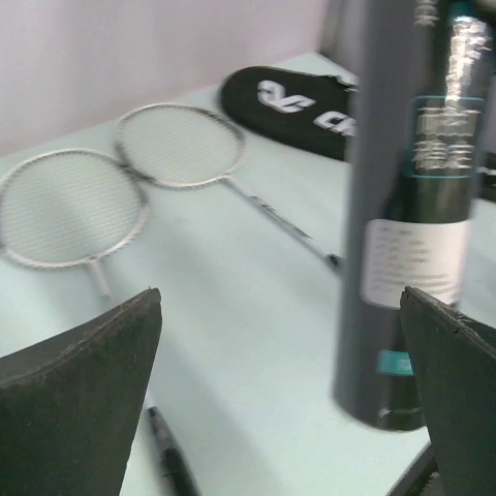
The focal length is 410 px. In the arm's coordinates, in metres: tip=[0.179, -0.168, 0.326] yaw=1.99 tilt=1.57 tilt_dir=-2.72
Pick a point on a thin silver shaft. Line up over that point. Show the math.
Thin silver shaft: at (330, 258)
Where the gripper would land: (249, 475)
Error right in the picture ≈ 0.098 m
Error up in the picture ≈ 0.271 m
Picture right, in the arm's axes = (cos(yaw), sin(yaw)) = (cos(1.99), sin(1.99)) = (-0.407, 0.913)
Picture up, in the arm's axes = (-sin(yaw), cos(yaw)) = (-0.913, -0.407)
Move = error right * picture right + error up * picture up = 0.098 * (-0.407, 0.913) + 0.271 * (-0.913, -0.407) = (-0.287, -0.021) m
New position = tip + move = (0.179, -0.168) + (-0.287, -0.021) = (-0.108, -0.189) m
Distance to move = sqrt((-0.287)^2 + (-0.021)^2) = 0.288 m
Lined up already (within 0.02 m)? 0.288 >= 0.02, so no
